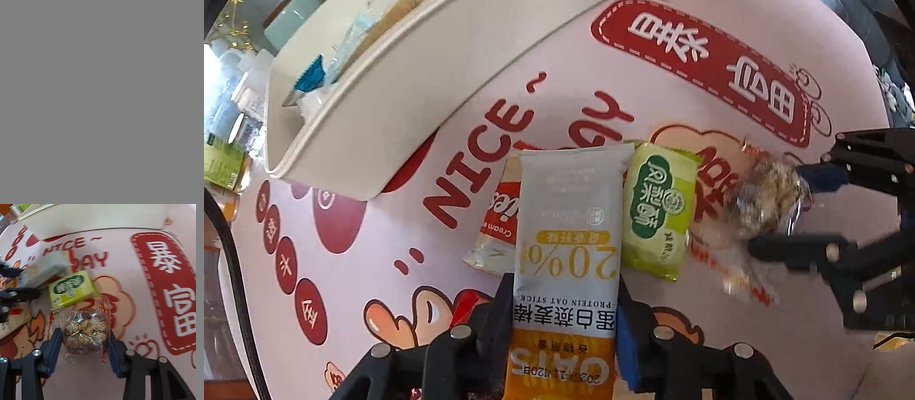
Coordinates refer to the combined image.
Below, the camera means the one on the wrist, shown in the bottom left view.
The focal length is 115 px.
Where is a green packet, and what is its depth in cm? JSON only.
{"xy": [72, 289], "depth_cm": 14.6}
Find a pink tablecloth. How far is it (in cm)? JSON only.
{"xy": [107, 390], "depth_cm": 10.3}
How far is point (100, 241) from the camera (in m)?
0.19
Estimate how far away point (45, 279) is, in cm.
15.0
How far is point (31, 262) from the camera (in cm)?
22.8
